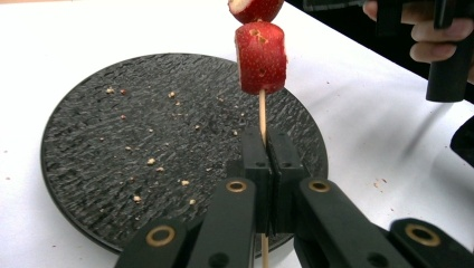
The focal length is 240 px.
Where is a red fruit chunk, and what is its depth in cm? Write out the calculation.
Location: (262, 61)
Edges: (257, 21), (265, 90)
Size in the image = sqrt((265 - 257)^2 + (90 - 21)^2) = 69 px
Physical size: about 2.7 cm
Distance from the camera = focal length * physical size / size in the image = 240 * 2.7 / 69 = 9.4 cm
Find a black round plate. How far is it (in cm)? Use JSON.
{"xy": [121, 124], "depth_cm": 18.7}
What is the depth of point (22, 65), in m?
0.226
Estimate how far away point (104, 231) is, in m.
0.125
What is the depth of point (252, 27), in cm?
9.4
